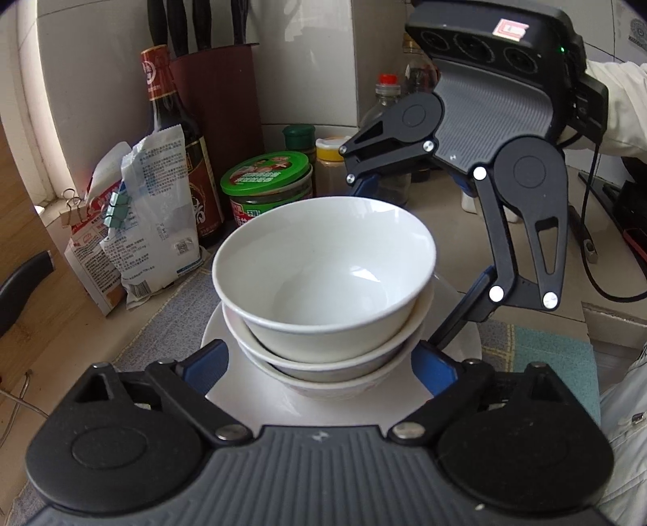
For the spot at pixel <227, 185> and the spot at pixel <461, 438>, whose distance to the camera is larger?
The spot at pixel <227, 185>
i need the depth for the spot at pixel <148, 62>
Approx. 20.9 cm
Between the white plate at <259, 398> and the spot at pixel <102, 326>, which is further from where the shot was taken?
The spot at pixel <102, 326>
